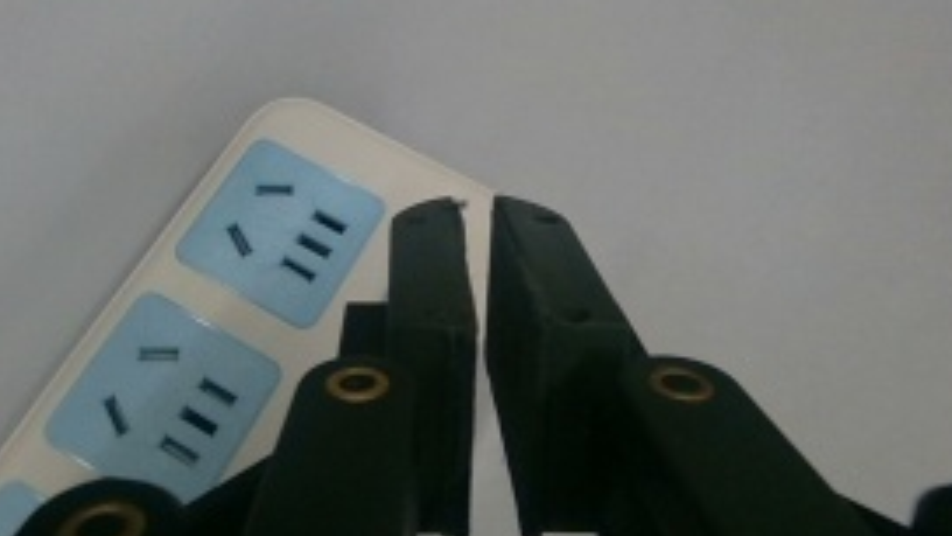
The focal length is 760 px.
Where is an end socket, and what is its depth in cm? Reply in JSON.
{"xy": [281, 229], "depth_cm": 16.3}
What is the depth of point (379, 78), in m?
0.216
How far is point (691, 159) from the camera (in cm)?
21.2
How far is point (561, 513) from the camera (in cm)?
7.6
